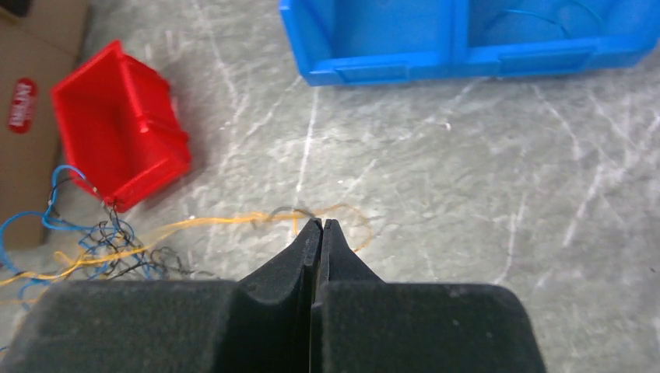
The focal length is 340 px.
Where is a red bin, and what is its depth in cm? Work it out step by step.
Position in the image: (124, 139)
Edge pixels: (77, 69), (165, 184)
Apparent span = sqrt((165 - 77)^2 + (184 - 69)^2) = 145 px
Physical span: about 18.7 cm
Depth = focal length * physical span / apparent span = 340 * 18.7 / 145 = 43.8 cm
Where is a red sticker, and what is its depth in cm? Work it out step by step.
Position in the image: (23, 100)
Edge pixels: (17, 133), (28, 77)
Apparent span = sqrt((28 - 17)^2 + (133 - 77)^2) = 57 px
Physical span: about 8.0 cm
Depth = focal length * physical span / apparent span = 340 * 8.0 / 57 = 47.7 cm
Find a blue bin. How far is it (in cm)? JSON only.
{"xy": [365, 42], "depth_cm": 39.6}
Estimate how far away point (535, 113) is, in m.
0.33
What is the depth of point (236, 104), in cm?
44.0
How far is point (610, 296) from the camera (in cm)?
29.1
